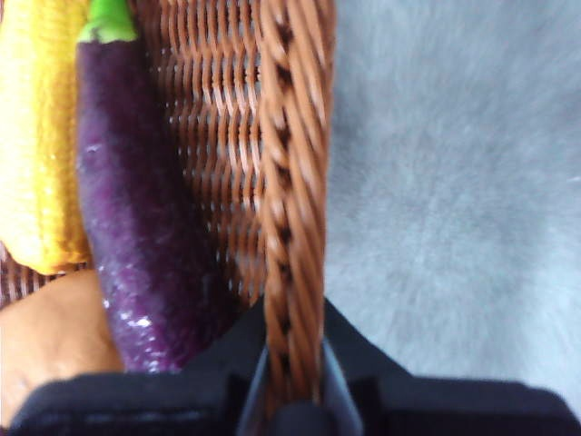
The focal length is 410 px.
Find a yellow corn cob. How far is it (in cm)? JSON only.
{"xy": [36, 136], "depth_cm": 16.8}
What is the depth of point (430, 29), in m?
0.189
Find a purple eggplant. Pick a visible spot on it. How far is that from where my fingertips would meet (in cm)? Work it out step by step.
Where the fingertips would meet: pixel (297, 295), depth ≈ 13.4 cm
Purple eggplant: pixel (136, 219), depth ≈ 14.6 cm
Forward = object depth - fingertip depth = 14.6 - 13.4 = 1.2 cm
Right of the fingertips ≈ -5.7 cm
Down from the fingertips ≈ -2.5 cm
Straight-line distance = sqrt(forward^2 + right^2 + down^2) = sqrt(1.2^2 + (-5.7)^2 + (-2.5)^2) = 6.3 cm
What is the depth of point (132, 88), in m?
0.165
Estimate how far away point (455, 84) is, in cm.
18.5
